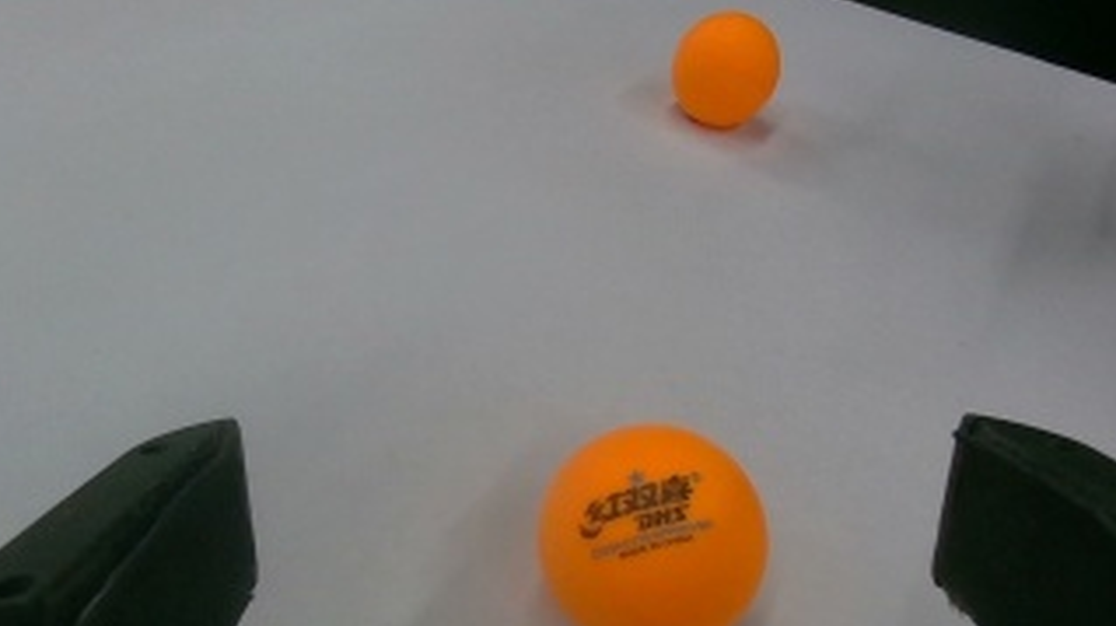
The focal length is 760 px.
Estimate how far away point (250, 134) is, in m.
0.25
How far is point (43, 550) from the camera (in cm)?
6.2
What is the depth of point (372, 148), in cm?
25.5
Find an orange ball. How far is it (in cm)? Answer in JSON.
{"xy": [655, 540], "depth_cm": 11.7}
